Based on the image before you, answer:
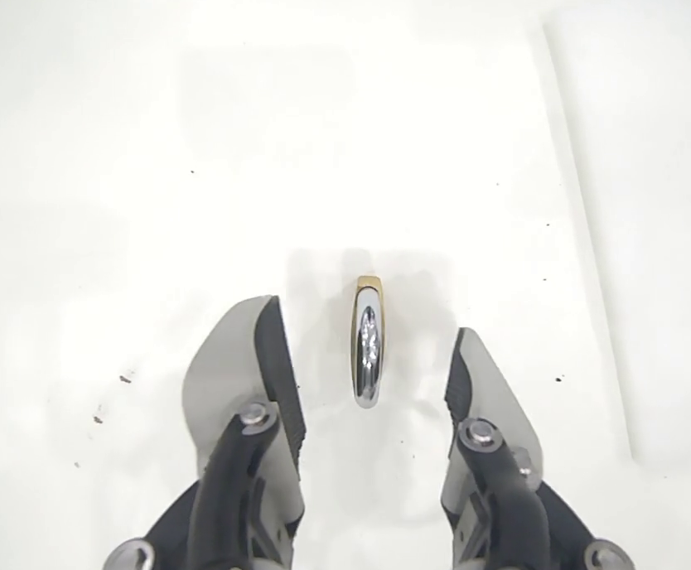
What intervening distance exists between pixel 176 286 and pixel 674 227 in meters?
0.214

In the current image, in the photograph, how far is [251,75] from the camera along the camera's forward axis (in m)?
0.168

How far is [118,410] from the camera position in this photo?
0.574ft

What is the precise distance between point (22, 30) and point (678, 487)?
35.6 cm

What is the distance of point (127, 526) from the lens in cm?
17.7

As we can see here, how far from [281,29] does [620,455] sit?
0.236 metres

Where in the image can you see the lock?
(367,342)

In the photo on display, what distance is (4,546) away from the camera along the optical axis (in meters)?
0.180

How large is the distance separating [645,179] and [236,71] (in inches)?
6.80

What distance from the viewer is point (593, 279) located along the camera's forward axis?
16.4 centimetres

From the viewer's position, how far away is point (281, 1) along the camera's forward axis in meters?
0.166

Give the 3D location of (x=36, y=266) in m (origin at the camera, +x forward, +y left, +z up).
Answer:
(0.174, 0.131, 0.008)

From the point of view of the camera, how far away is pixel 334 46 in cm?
16.6

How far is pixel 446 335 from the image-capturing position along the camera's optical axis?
168 millimetres

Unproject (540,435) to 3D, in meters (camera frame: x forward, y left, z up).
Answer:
(0.167, -0.089, -0.068)
